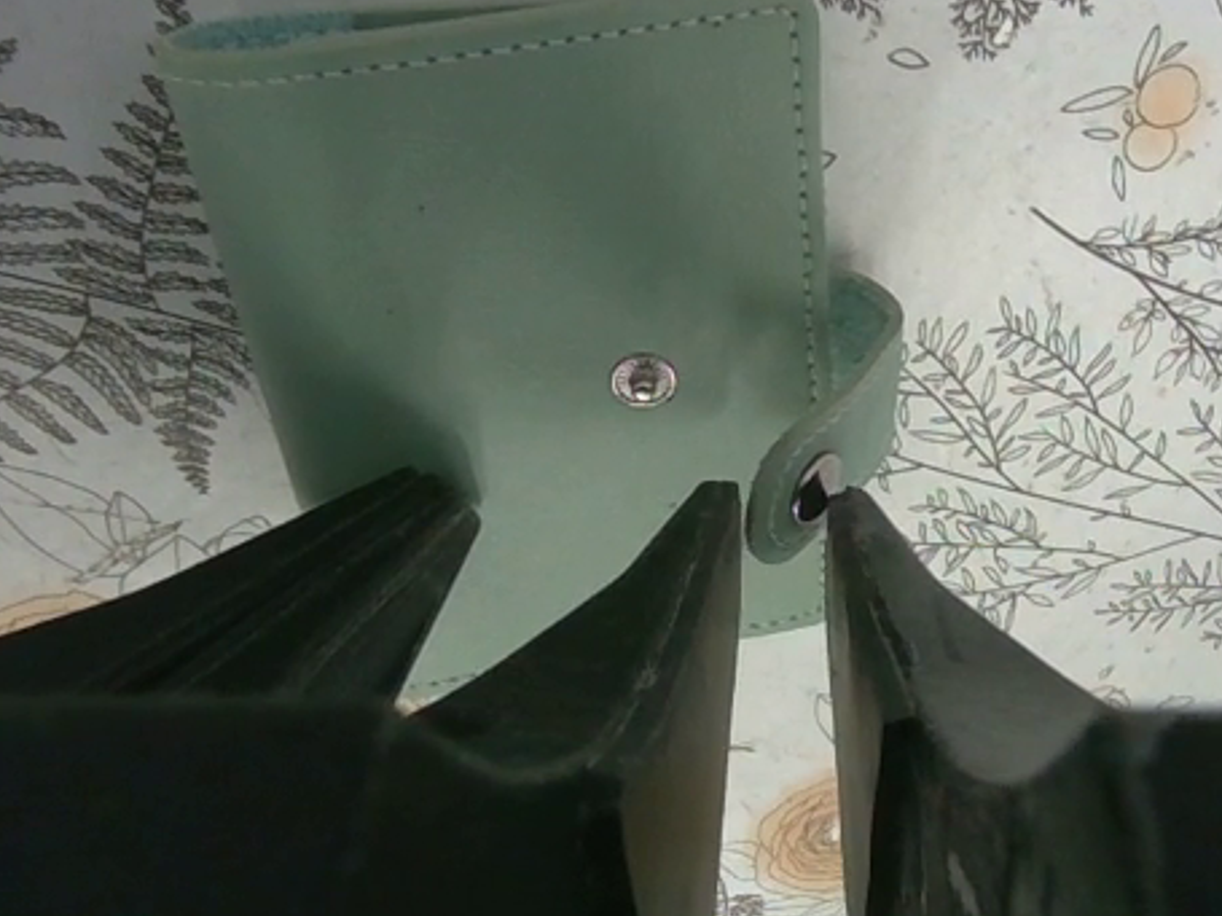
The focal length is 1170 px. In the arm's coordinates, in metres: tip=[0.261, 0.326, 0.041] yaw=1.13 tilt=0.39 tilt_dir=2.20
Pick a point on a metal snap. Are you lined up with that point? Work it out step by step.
Metal snap: at (645, 380)
Spot straight below the gripper: (758, 436)
Offset right in the image ≈ -0.015 m
Offset up in the image ≈ 0.011 m
Image right, in the arm's axes = (cos(yaw), sin(yaw)) = (cos(1.13), sin(1.13)) = (0.427, 0.904)
Image up, in the arm's axes = (-sin(yaw), cos(yaw)) = (-0.904, 0.427)
Move = offset right × image right + offset up × image up = -0.015 × (0.427, 0.904) + 0.011 × (-0.904, 0.427) = (-0.016, -0.009) m
New position = tip + move = (0.261, 0.326) + (-0.016, -0.009) = (0.245, 0.317) m
Distance to move = √((-0.016)² + (-0.009)²) = 0.018 m
Lined up (within 0.02 m)? 0.018 < 0.02, so yes
